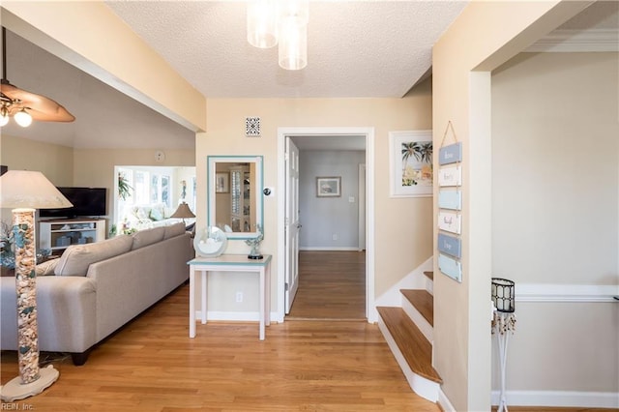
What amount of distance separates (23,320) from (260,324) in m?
1.64

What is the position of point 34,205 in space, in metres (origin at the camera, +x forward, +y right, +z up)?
(1.79, -1.83, 0.00)

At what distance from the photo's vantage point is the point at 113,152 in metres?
5.59

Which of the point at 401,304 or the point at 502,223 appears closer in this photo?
the point at 502,223

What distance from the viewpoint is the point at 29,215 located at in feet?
6.17

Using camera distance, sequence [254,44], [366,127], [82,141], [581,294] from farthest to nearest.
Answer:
[82,141], [366,127], [581,294], [254,44]

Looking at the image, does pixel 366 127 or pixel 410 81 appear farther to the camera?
pixel 366 127

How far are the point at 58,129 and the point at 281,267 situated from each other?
4.90 meters

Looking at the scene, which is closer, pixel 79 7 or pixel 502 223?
pixel 79 7

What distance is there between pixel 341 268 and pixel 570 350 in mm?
3337

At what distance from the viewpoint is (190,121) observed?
246cm

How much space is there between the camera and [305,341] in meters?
2.46

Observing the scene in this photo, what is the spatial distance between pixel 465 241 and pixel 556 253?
2.65 feet

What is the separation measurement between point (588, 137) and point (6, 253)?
192 inches

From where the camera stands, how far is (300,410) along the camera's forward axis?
1.68m

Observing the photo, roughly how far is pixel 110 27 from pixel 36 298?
194 centimetres

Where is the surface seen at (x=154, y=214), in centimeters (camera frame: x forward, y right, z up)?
(714, -413, -22)

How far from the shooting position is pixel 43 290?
2.03 metres

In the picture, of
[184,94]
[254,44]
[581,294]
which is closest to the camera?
[254,44]

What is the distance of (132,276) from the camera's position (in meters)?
2.65

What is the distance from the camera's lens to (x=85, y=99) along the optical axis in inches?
148

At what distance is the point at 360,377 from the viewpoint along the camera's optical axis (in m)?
1.98

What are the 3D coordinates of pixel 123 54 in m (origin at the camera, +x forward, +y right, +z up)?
(1.57, -1.09, 0.89)
